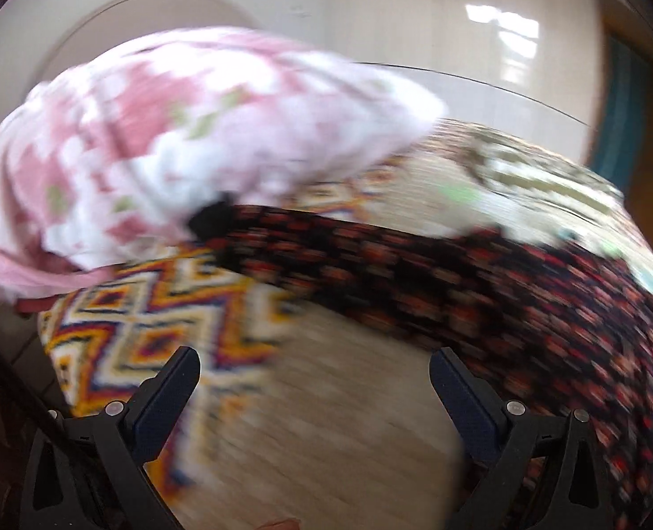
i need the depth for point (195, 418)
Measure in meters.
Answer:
0.183 m.
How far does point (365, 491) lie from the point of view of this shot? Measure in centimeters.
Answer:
14.0 cm.
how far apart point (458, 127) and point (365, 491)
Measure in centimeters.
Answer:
133.8 cm.
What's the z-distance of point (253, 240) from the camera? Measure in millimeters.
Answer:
337 mm.
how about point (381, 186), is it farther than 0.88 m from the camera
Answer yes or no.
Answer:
No.
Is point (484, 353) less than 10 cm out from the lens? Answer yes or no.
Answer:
No.
